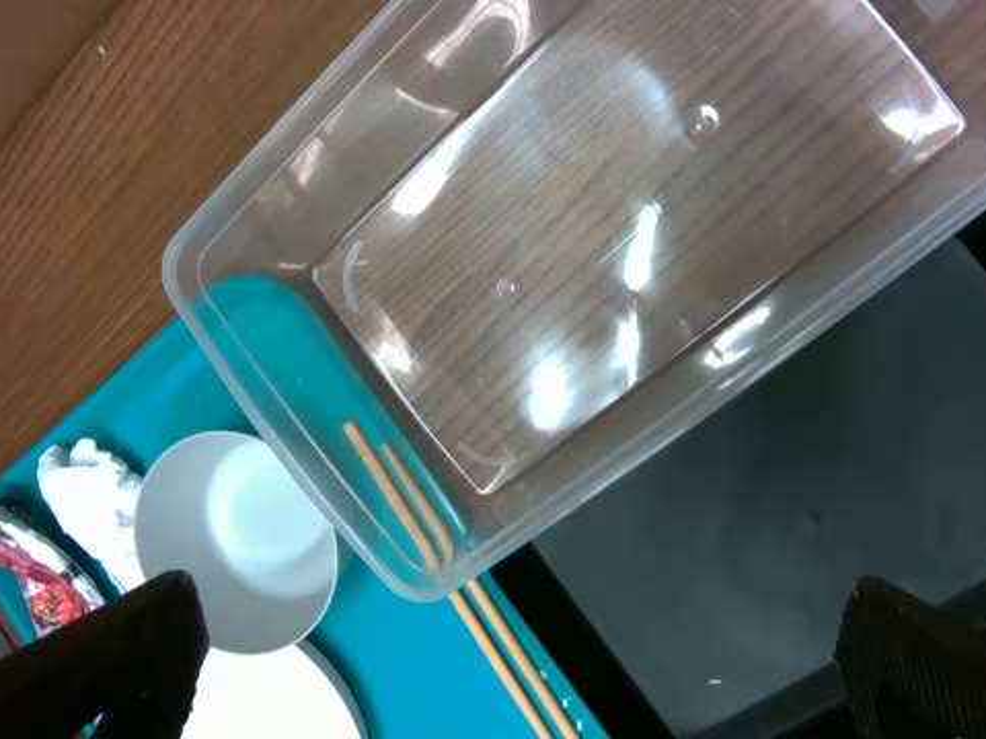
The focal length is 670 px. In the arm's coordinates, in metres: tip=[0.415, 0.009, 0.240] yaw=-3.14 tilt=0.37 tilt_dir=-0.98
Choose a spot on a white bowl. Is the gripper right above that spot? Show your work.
White bowl: pixel (233, 526)
Spot straight below the gripper: (623, 380)
Gap right in the image ≈ -0.217 m
Gap up in the image ≈ -0.092 m
Image right, in the arm's axes = (cos(yaw), sin(yaw)) = (cos(-3.14), sin(-3.14)) = (-1.000, -0.002)
Image up, in the arm's axes = (-sin(yaw), cos(yaw)) = (0.002, -1.000)
Move = gap right · image right + gap up · image up = -0.217 · (-1.000, -0.002) + (-0.092) · (0.002, -1.000) = (0.217, 0.092) m
Target = tip + move = (0.415, 0.009) + (0.217, 0.092) = (0.632, 0.101) m
Length of the move = √(0.217² + 0.092²) = 0.236 m
Lined up (within 0.02 m)? 0.236 ≥ 0.02, so no
